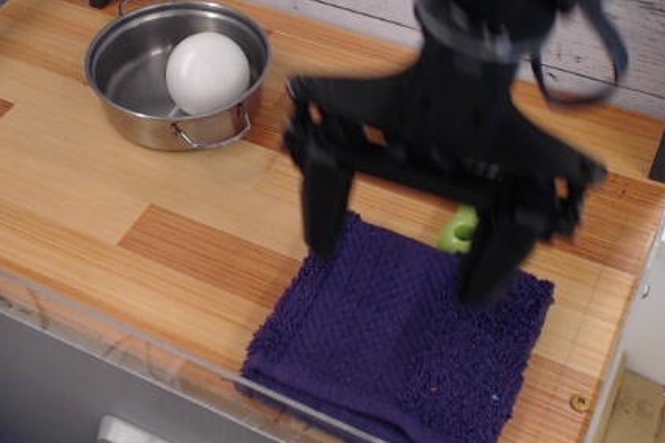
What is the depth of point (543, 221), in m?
0.297
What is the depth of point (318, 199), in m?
0.320
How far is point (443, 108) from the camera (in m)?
0.284
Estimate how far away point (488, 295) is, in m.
0.326
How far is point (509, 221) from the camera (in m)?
0.300
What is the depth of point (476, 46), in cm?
25.6
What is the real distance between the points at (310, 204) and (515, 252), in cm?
6.9
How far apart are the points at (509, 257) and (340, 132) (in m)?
0.069
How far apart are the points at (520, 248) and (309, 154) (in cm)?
7.4
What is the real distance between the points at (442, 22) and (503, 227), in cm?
7.7
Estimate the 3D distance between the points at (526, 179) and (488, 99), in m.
0.039
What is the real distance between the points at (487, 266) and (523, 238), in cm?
1.9
